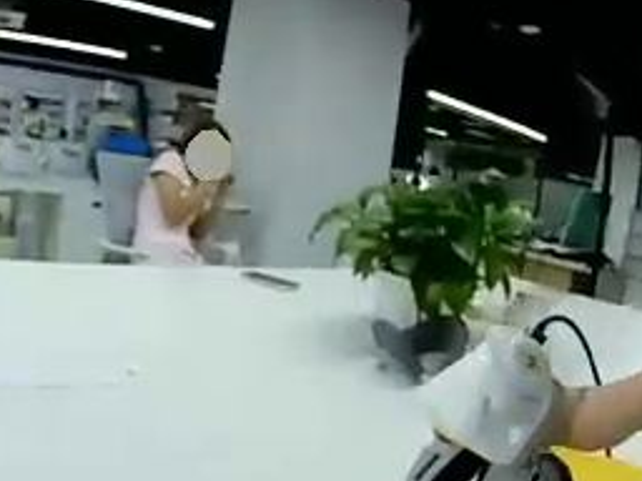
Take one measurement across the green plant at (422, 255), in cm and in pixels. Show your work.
Real span ≈ 21.7 cm
Endpoints: (420, 188), (424, 315)
Span in the image = √((424 - 420)² + (315 - 188)²) = 127 px
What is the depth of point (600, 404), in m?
0.261
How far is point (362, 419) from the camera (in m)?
0.592
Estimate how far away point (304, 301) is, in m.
1.127
